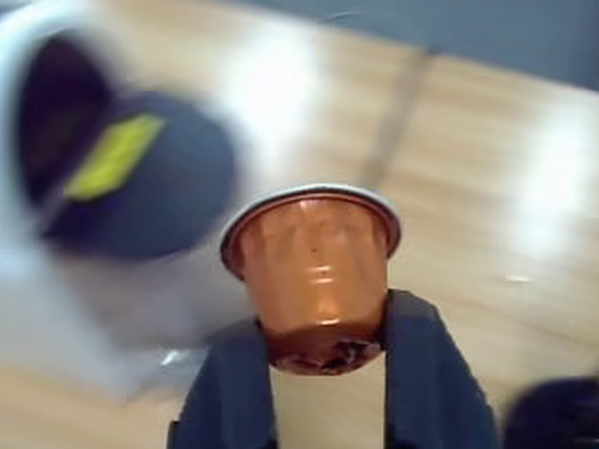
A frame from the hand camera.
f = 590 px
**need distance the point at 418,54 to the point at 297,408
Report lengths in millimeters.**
377 millimeters

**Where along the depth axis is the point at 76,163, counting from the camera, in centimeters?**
26.9 centimeters

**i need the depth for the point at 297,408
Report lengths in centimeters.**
36.7 centimeters

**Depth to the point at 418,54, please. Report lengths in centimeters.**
59.6 centimeters

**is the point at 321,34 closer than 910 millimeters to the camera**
Yes

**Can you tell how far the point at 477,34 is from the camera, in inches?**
76.3 inches

